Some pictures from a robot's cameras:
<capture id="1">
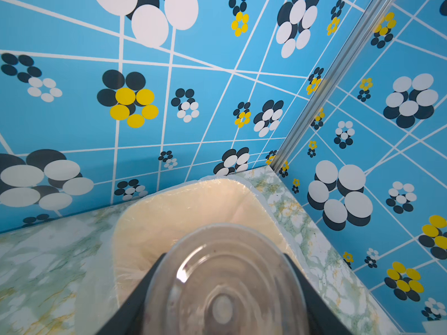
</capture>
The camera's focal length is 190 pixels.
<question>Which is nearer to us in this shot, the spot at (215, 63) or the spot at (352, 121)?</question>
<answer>The spot at (215, 63).</answer>
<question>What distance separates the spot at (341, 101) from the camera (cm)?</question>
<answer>57.8 centimeters.</answer>
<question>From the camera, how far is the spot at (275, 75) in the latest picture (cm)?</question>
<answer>48.0 centimeters.</answer>
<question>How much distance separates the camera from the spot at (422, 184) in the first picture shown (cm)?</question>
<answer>47.2 centimeters.</answer>
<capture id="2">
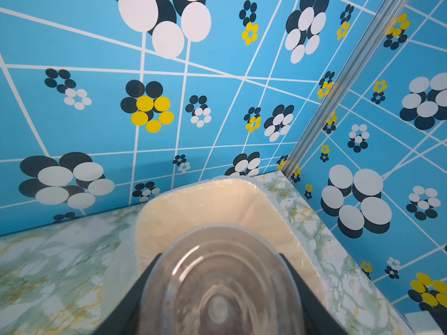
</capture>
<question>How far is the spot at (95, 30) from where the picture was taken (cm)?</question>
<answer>25.8 centimeters.</answer>
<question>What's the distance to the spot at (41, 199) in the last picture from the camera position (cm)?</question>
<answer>40.5 centimeters.</answer>
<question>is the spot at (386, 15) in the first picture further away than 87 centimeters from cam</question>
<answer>No.</answer>
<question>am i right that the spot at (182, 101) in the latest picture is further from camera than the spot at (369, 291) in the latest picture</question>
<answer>No.</answer>
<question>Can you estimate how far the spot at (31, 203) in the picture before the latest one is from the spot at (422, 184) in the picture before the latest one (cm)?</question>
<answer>90.1 centimeters.</answer>
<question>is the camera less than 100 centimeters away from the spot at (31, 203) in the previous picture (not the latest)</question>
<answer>Yes.</answer>
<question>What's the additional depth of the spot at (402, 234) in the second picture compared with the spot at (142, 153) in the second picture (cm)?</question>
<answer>9.8 centimeters.</answer>
